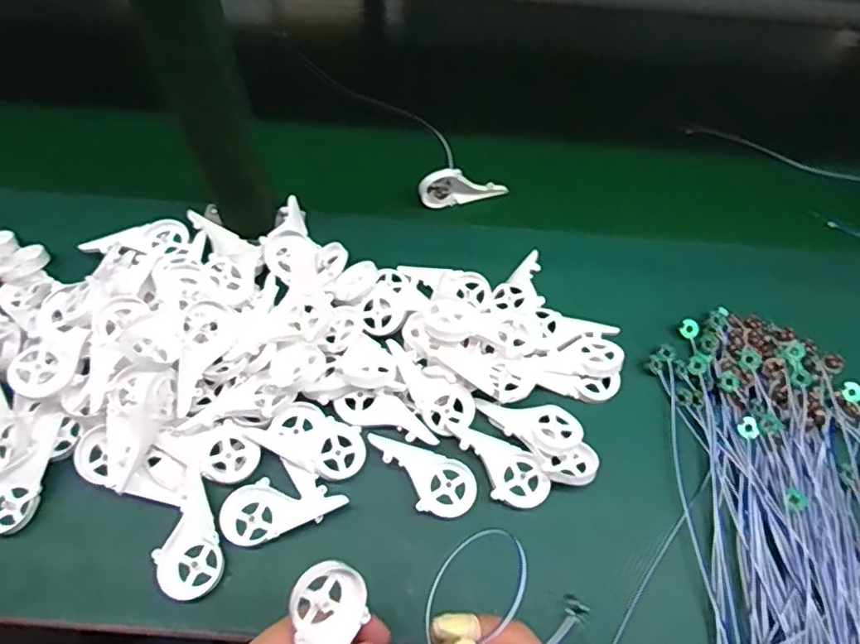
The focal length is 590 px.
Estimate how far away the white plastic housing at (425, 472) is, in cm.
47.3
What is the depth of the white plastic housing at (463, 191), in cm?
62.6
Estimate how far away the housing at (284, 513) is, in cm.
45.7
